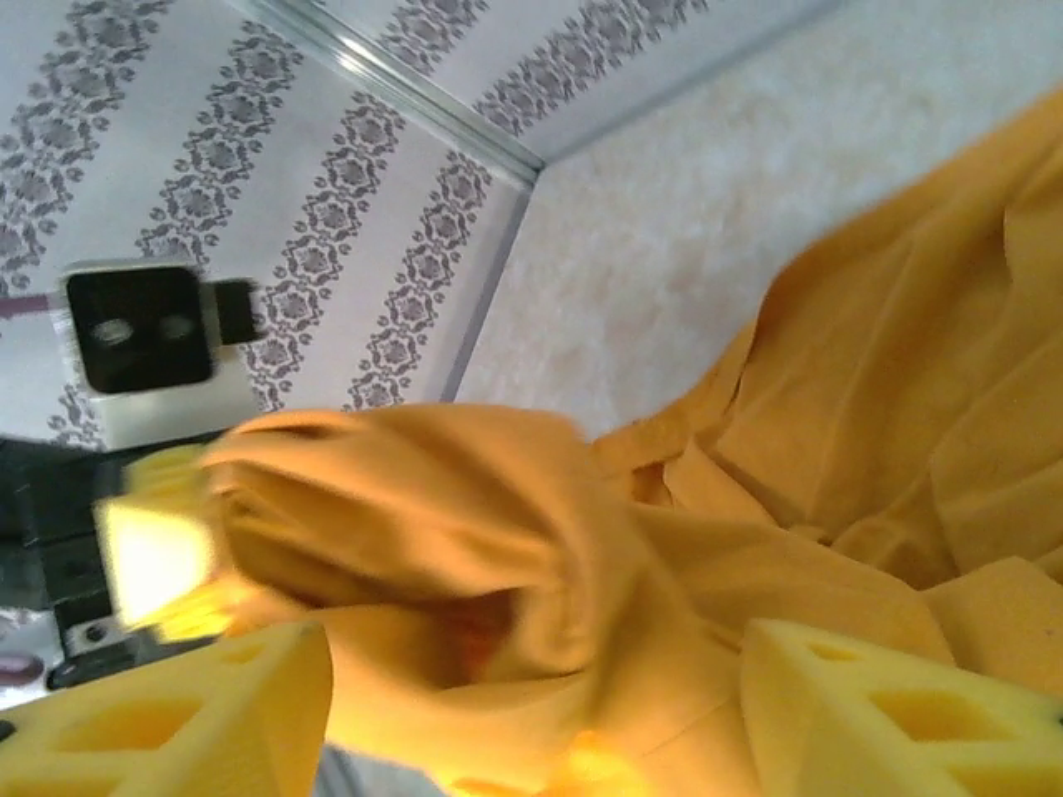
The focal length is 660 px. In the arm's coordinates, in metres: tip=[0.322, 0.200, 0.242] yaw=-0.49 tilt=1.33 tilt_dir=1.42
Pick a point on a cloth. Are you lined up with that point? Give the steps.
Cloth: pixel (533, 596)
Where the gripper would land if lowered vertically: right of the image
Gap right in the image ≈ -0.031 m
Gap up in the image ≈ 0.026 m
Image right, in the arm's axes = (cos(yaw), sin(yaw)) = (cos(-0.49), sin(-0.49)) = (0.882, -0.471)
Image up, in the arm's axes = (-sin(yaw), cos(yaw)) = (0.471, 0.882)
Move = gap right × image right + gap up × image up = -0.031 × (0.882, -0.471) + 0.026 × (0.471, 0.882) = (-0.015, 0.038) m
Target = tip + move = (0.322, 0.200) + (-0.015, 0.038) = (0.307, 0.238) m
Length of the move = √((-0.015)² + 0.038²) = 0.041 m
Lined up (within 0.02 m)? 0.041 ≥ 0.02, so no
